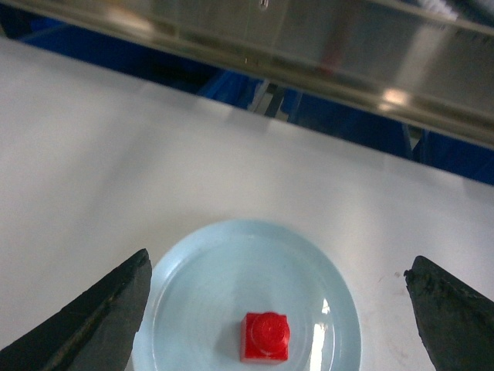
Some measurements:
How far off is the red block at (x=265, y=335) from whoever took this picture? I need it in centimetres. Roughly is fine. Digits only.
20
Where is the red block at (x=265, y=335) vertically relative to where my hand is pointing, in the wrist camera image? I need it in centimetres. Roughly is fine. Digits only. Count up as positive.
-11
